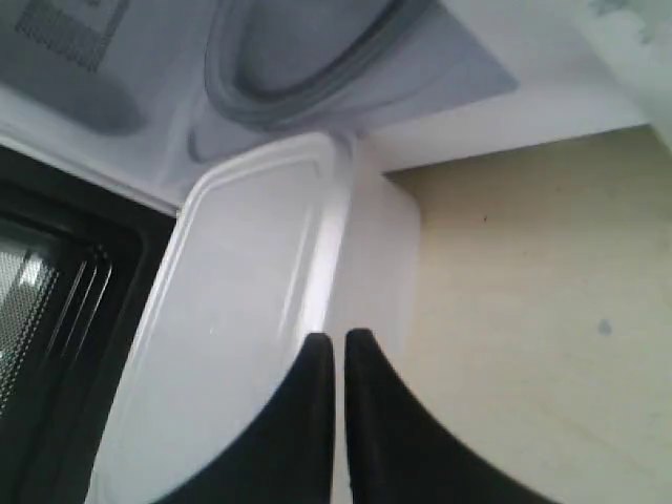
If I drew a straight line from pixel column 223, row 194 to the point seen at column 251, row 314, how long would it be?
around 7.9 cm
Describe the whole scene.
A wrist camera looks past dark fingers towards a smooth white object with rounded corners. A grey and white structure with a curved rim is at the top, and a plain beige surface is on the right. On the left is something black with a mesh pattern.
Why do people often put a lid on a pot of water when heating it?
A lid keeps the heat in, so the water boils faster.
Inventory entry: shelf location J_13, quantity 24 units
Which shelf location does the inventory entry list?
The shelf location listed is J_13.
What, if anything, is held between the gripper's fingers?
Nothing that can be seen
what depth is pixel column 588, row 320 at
around 17.1 cm
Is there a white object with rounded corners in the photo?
Yes, there is a white object with rounded corners.
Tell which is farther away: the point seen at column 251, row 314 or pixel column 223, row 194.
pixel column 223, row 194
